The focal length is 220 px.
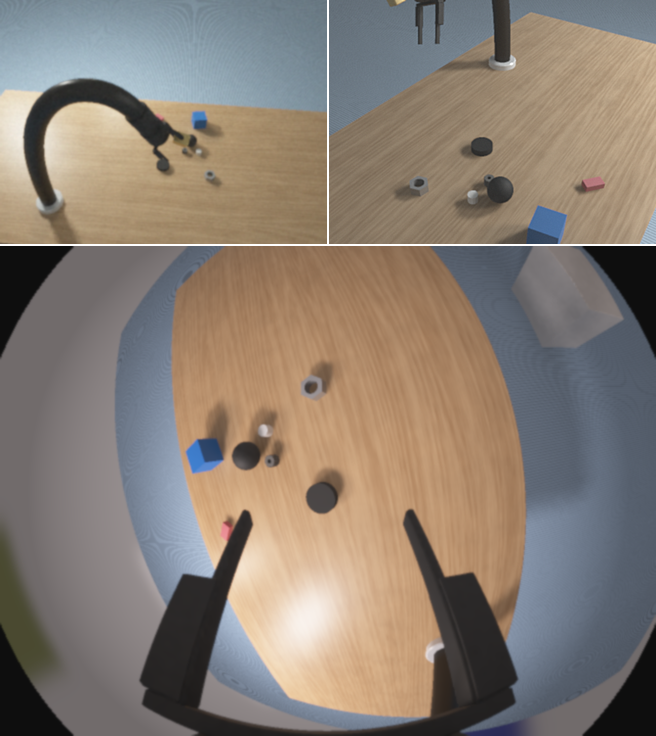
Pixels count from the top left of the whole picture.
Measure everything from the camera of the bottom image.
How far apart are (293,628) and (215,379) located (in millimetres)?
662

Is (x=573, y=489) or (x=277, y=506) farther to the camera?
(x=573, y=489)

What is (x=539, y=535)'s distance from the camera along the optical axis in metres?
0.94

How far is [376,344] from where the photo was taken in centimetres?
30.0

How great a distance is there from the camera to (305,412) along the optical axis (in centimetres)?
36.9

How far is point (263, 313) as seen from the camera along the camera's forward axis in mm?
355

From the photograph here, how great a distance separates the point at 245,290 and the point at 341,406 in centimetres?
42.7

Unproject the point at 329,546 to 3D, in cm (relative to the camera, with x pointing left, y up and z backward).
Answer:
(-0.3, -10.3, -40.5)

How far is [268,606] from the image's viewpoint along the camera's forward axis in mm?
511

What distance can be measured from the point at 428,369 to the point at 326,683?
873 millimetres

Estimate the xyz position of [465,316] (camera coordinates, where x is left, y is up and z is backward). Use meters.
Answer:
(-0.229, 0.290, -0.231)

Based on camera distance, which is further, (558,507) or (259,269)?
(558,507)

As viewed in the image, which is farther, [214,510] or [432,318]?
[214,510]

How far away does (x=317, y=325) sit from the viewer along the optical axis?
1.065ft

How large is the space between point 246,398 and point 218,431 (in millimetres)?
109

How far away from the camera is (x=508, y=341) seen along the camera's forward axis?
78.7cm

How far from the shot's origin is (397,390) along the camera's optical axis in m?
0.31
